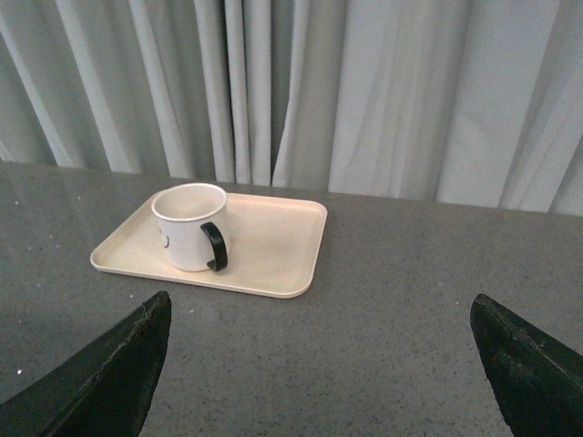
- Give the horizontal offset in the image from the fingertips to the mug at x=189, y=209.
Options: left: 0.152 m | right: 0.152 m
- left: 0.152 m
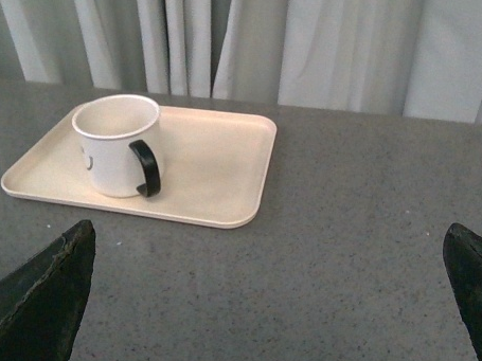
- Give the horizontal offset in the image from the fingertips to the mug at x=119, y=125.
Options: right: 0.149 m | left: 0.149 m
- left: 0.149 m
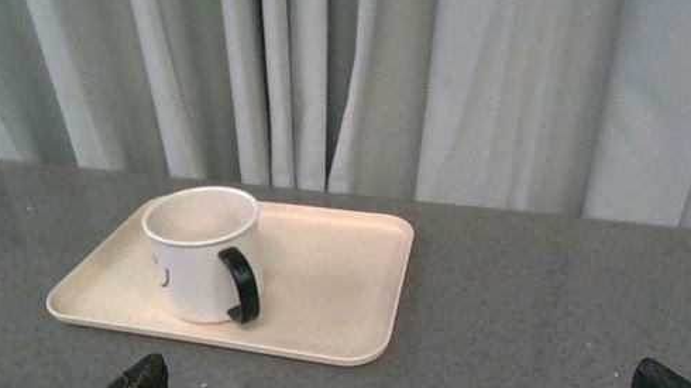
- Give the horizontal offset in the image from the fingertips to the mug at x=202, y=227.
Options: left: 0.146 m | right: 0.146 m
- left: 0.146 m
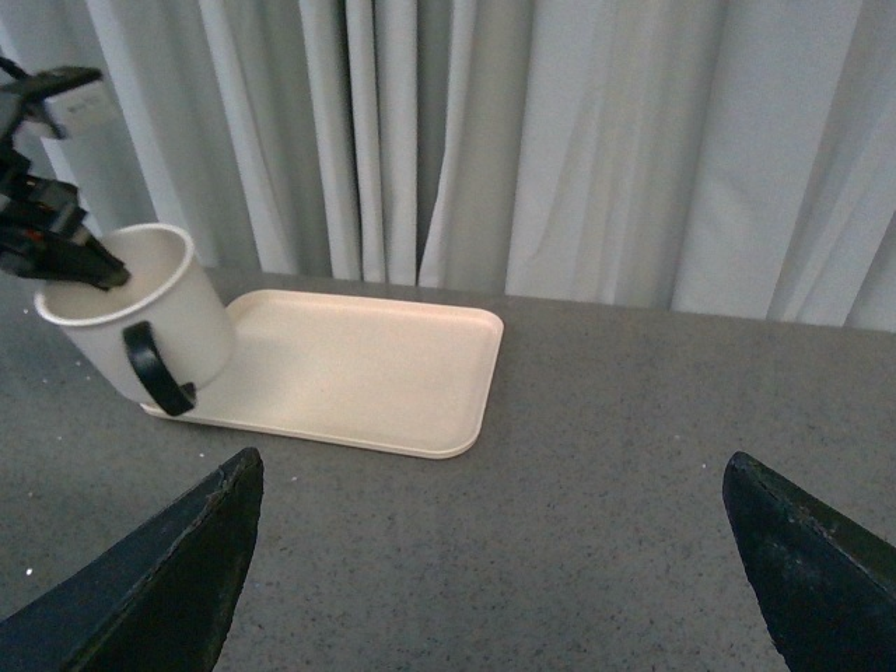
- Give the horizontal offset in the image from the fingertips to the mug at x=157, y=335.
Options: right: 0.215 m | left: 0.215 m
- left: 0.215 m
